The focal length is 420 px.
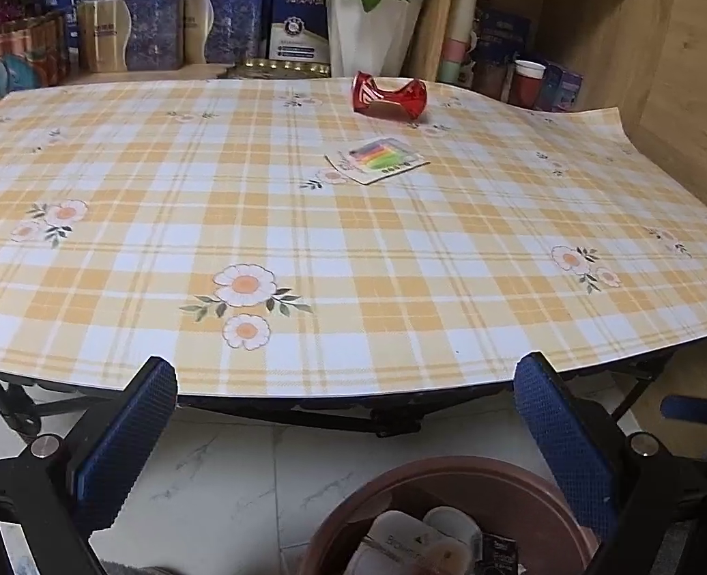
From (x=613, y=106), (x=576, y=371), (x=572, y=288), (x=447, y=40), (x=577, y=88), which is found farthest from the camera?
(x=577, y=88)

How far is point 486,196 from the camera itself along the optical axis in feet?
1.292

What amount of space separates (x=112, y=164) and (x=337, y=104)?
0.323m

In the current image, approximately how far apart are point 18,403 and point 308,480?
0.464 metres

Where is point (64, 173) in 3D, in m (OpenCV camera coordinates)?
(-0.273, -0.100, 0.318)

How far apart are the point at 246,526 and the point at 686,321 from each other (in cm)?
63.0

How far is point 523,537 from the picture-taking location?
0.346 metres

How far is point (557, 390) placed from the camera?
0.295 feet

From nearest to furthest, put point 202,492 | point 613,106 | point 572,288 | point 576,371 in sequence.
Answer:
1. point 576,371
2. point 572,288
3. point 202,492
4. point 613,106

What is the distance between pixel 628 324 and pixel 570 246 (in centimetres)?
9.9

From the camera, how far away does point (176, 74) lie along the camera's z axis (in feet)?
2.254

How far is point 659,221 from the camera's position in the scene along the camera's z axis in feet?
1.420

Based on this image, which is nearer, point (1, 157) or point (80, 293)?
point (80, 293)

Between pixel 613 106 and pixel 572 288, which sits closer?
pixel 572 288

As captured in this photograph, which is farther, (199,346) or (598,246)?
(598,246)

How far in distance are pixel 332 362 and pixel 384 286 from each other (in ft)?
0.240

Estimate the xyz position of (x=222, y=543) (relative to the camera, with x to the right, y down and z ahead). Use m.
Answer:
(-0.194, 0.397, 0.535)

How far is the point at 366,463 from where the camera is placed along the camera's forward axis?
0.680 metres

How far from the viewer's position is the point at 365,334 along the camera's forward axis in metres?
0.239

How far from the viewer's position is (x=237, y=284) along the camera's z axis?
252 mm

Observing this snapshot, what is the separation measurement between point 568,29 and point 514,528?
1.017m

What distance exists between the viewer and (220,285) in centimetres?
25.0

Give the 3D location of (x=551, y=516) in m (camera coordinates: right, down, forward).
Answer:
(0.181, 0.218, 0.317)
